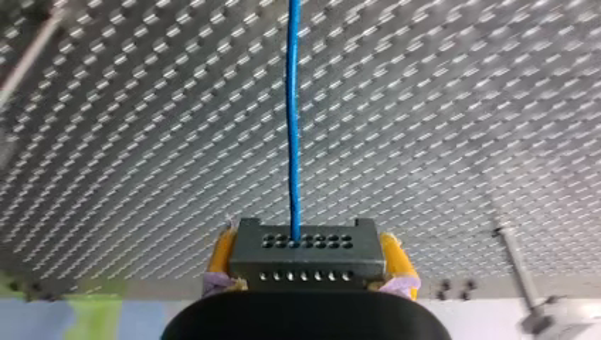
<question>Determine whether the surface at (315, 142) is positioned farther from the camera than the surface at (141, 301). True or false?</question>
<answer>False.</answer>
<question>Determine whether the surface at (485, 118) is positioned farther from the camera than the surface at (428, 225). True or false?</question>
<answer>False.</answer>
<question>Determine whether the surface at (91, 251) is positioned farther from the camera than the surface at (204, 81). True or false?</question>
<answer>True.</answer>
<question>Camera distance of the surface at (328, 97)? Answer in m.</question>
<answer>I'd say 0.297 m.</answer>
